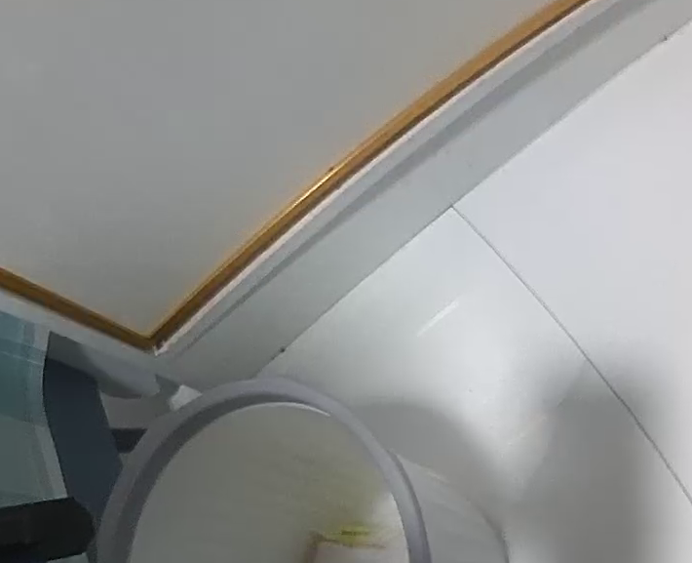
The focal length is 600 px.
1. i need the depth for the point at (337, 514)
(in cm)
about 43.7 centimeters
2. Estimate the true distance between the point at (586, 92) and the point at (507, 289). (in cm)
about 21.9 centimeters
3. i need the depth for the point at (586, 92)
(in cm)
about 53.1 centimeters
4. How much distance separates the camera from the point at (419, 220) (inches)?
about 21.7 inches
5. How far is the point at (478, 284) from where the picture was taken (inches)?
about 20.2 inches
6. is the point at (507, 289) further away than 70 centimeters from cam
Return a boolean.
false
